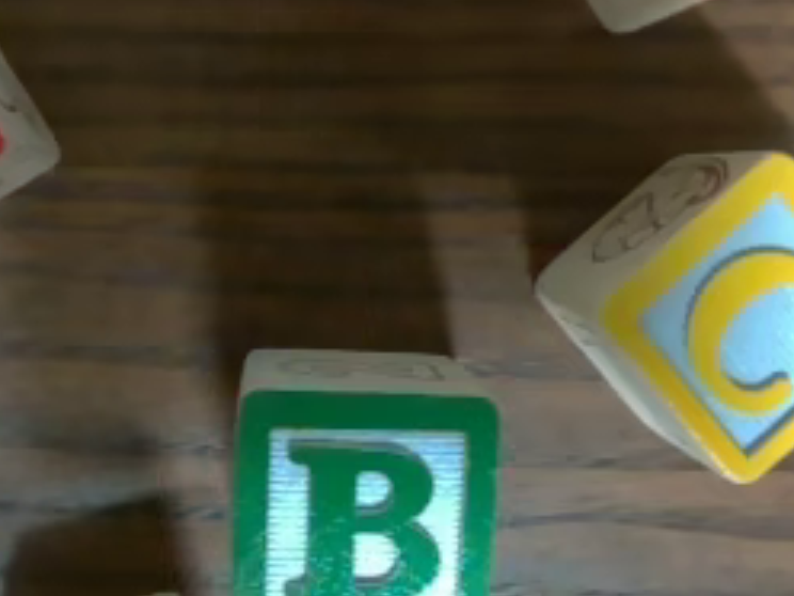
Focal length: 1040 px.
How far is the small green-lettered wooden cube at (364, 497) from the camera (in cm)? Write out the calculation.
Physical span ≈ 3.0 cm
Edge pixels: (237, 495), (493, 501)
Span in pixels = √((493 − 237)² + (501 − 495)²) = 256 px
Depth = focal length × physical span ÷ span in pixels = 1040 × 3.0 ÷ 256 = 12.2 cm
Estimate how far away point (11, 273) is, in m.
0.143
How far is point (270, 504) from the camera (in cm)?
11.9
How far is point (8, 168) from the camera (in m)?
0.122
